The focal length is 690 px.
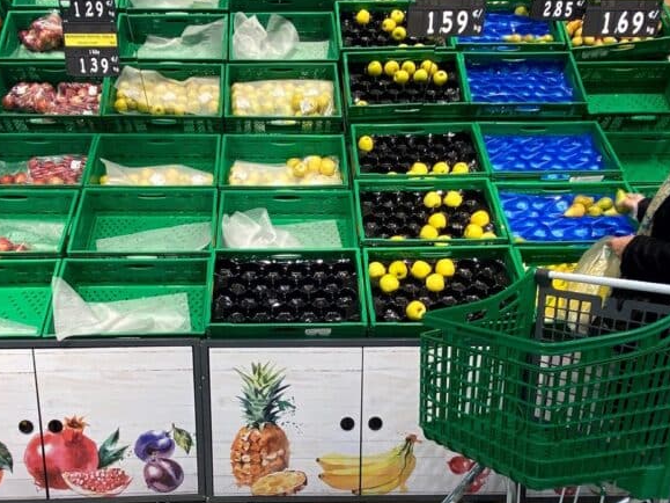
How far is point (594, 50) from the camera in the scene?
416 centimetres

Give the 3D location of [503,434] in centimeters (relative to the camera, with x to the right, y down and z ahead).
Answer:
(48, 52, 196)

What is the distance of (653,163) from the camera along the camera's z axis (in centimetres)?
396

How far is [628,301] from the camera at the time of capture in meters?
2.11

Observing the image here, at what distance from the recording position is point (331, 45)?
414cm

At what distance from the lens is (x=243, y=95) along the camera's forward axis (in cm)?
395

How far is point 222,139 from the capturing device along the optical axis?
369cm

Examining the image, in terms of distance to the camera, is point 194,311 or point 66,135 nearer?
point 194,311

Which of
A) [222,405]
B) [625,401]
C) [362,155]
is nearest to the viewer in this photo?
[625,401]

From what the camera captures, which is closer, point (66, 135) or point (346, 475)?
point (346, 475)

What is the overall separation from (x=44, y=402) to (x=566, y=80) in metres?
3.25

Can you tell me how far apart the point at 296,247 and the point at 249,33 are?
1.62 meters

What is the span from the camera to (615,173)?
11.6 feet

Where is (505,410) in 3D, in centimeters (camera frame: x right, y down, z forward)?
(48, 46, 197)

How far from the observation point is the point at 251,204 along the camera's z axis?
351 centimetres

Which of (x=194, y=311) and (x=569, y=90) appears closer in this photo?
(x=194, y=311)

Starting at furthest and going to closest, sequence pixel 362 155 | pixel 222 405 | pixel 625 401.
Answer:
pixel 362 155 → pixel 222 405 → pixel 625 401

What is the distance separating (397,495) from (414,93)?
7.01 ft

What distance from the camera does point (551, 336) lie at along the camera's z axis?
232 centimetres

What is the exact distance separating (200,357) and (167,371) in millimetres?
152

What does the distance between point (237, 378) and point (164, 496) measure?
654 mm

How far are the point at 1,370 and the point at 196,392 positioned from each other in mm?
802

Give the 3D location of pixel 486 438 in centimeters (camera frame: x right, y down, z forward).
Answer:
(44, 54, 199)
